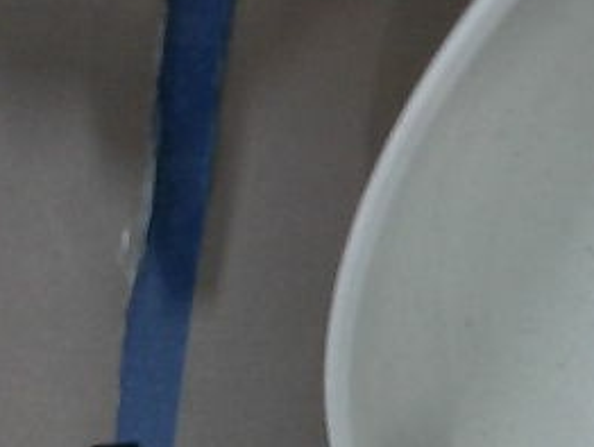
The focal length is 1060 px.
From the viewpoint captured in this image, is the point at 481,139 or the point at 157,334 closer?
the point at 481,139

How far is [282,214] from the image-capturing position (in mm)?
158

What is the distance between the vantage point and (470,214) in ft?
0.511

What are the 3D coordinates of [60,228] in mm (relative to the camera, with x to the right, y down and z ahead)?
(-35, 1, 158)

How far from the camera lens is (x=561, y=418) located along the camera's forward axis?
180 millimetres

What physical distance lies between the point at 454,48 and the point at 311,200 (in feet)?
0.109

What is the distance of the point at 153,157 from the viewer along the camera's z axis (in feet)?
0.496

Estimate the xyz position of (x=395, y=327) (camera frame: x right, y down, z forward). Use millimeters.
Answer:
(15, 16, 157)

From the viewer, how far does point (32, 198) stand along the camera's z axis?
0.155 meters

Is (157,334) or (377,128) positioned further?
(157,334)

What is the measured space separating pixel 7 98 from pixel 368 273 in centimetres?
5.4

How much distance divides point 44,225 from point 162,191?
19 mm

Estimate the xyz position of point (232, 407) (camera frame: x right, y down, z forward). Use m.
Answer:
(-0.011, 0.031, 0.182)

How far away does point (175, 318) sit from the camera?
169 mm

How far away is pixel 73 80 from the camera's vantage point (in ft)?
0.472

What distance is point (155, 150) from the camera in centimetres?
15.1

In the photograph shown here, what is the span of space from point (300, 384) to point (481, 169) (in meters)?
0.051

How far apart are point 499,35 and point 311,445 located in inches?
3.30

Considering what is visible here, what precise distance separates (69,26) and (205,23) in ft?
0.058

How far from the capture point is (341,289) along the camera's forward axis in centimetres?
13.5
